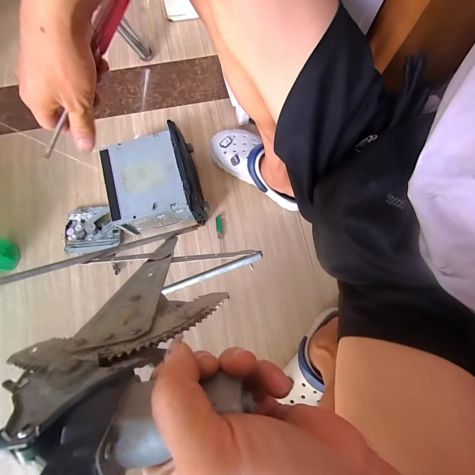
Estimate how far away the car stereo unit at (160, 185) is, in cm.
59.2
